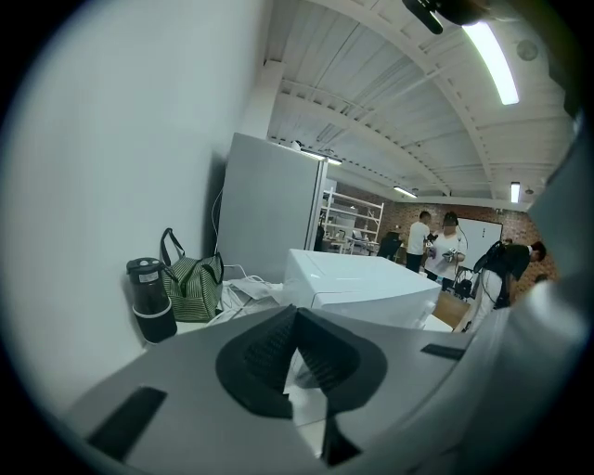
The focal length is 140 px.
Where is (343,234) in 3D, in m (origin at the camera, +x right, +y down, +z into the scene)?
(1.688, -0.065, 4.966)

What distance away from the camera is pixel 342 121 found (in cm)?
215.7

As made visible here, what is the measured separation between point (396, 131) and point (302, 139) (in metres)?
2.331

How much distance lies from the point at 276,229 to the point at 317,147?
150.55 inches

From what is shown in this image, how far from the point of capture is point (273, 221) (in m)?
0.843

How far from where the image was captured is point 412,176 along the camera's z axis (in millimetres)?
3673

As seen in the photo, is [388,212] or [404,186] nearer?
[404,186]

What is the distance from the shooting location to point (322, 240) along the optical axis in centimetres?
209.5

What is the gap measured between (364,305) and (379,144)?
3465 mm

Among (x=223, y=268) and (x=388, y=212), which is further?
(x=388, y=212)

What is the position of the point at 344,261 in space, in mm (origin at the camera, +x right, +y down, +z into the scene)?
(178, 95, 510)

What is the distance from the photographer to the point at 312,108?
200.9 centimetres

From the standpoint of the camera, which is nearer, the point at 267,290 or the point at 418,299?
the point at 418,299

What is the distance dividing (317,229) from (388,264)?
4.919 feet

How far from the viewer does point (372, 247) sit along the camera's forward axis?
3.915 m

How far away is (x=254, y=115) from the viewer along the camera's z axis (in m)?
1.219

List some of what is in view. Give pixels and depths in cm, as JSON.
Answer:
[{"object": "microwave", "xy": [361, 288], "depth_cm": 30.9}]

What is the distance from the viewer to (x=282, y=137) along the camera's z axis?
3.405 m
